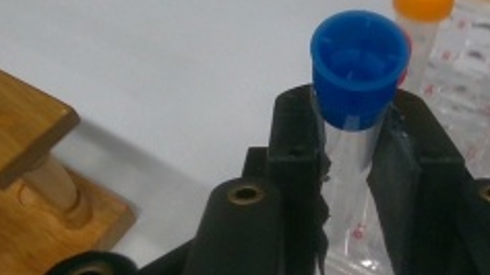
Can you estimate how wide the blue cap located at column 358, row 42 actually is? No need to be exact. Answer: roughly 15 mm
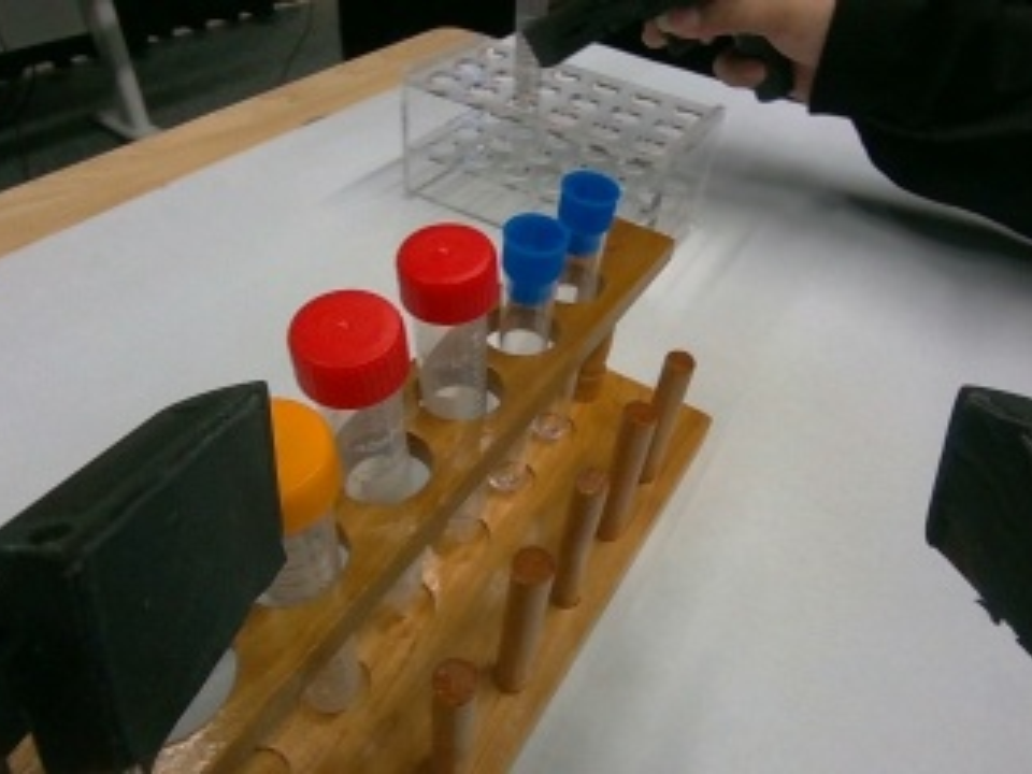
Can you estimate how wide the red cap located at column 346, row 330 actually is? No need to be exact. Answer: roughly 20 mm
